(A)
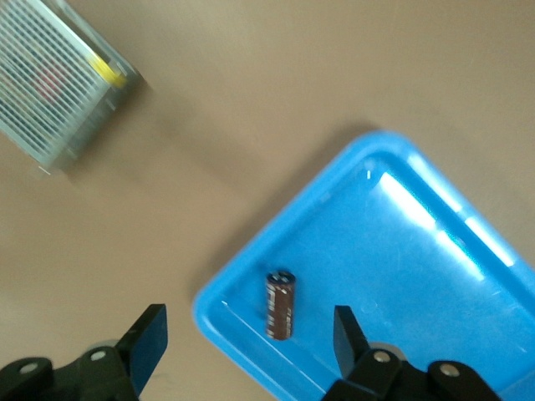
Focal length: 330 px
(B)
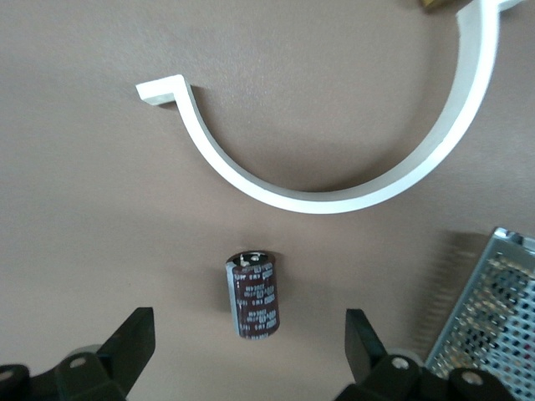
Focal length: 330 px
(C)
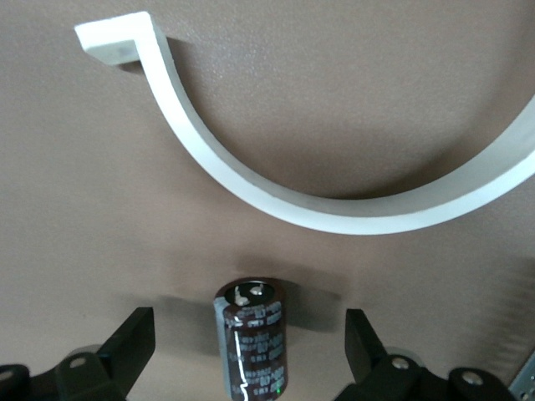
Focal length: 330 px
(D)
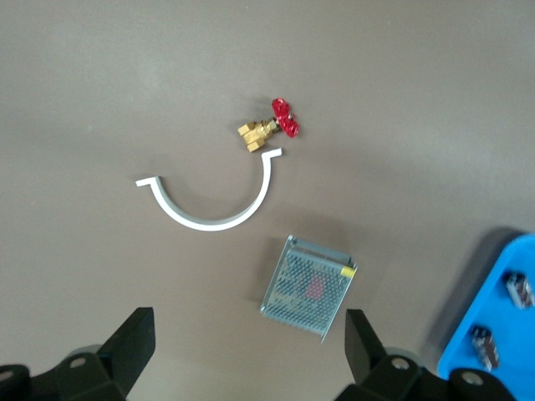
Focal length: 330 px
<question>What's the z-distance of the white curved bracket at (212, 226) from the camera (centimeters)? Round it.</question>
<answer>From the viewpoint of this photo, the white curved bracket at (212, 226) is 45 centimetres away.</answer>
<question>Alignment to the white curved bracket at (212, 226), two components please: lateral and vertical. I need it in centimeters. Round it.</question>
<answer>The in-plane displacement between the gripper axis and the white curved bracket at (212, 226) amounts to 7 centimetres to the left and 1 centimetre up.</answer>
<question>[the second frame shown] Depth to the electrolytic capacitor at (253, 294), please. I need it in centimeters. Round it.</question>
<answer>The electrolytic capacitor at (253, 294) lies at roughly 19 centimetres from the camera.</answer>
